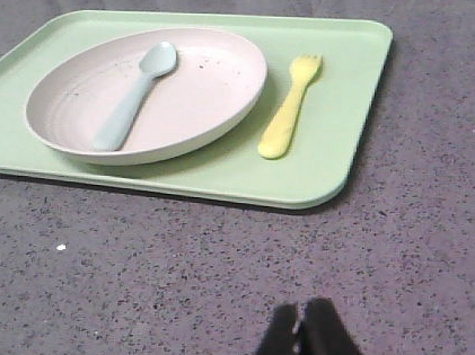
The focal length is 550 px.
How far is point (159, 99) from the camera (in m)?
0.481
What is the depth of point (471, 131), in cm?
42.0
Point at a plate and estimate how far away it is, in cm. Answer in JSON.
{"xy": [198, 103], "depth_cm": 47.4}
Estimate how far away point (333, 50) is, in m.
0.529
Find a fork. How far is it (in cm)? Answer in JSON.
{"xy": [275, 140], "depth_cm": 41.9}
